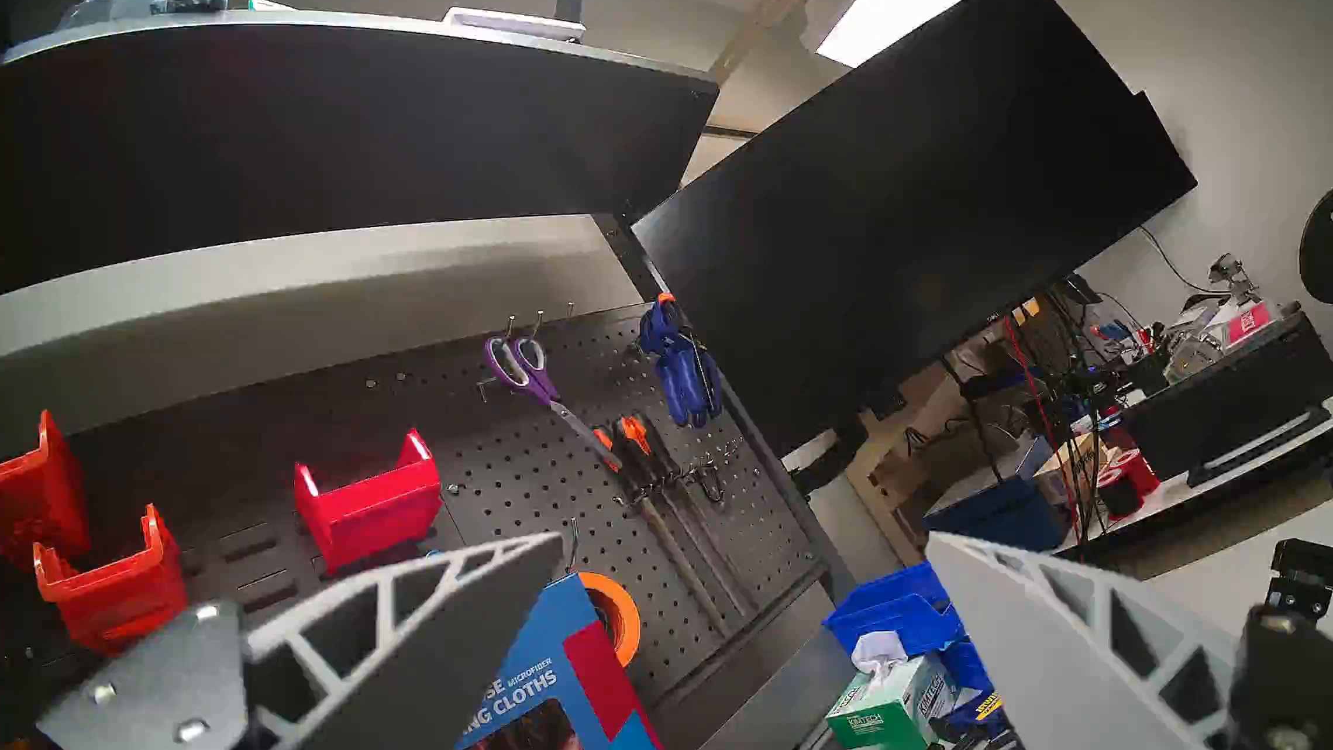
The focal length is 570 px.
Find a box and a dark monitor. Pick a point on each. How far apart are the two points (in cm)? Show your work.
Box: at (881, 718), depth ≈ 64.1 cm
Dark monitor: at (980, 158), depth ≈ 64.7 cm
Gap in the image plane ≈ 67.3 cm
Depth gap = 64.7 − 64.1 = 0.6 cm
Total distance = √(gap in the image plane² + depth gap²) = √(67.3² + 0.6²) = 67.3 cm
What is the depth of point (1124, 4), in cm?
179.8
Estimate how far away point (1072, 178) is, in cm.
63.0
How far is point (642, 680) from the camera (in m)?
0.627
